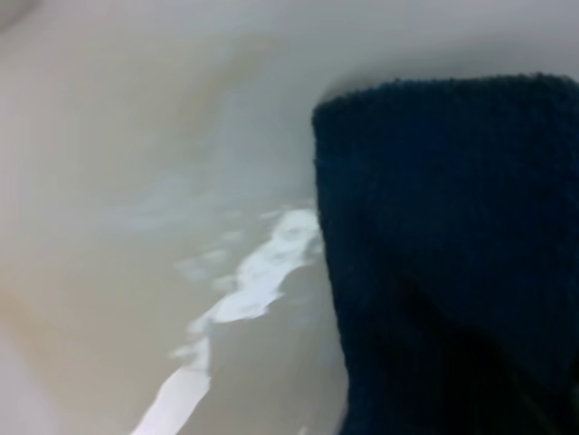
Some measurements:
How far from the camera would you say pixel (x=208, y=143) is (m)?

About 0.114 metres

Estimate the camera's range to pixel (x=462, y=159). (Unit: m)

About 0.116 metres

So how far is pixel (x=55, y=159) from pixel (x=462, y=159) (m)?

About 0.085 metres

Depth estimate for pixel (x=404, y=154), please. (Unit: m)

About 0.118 metres

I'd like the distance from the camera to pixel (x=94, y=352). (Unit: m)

About 0.122 metres

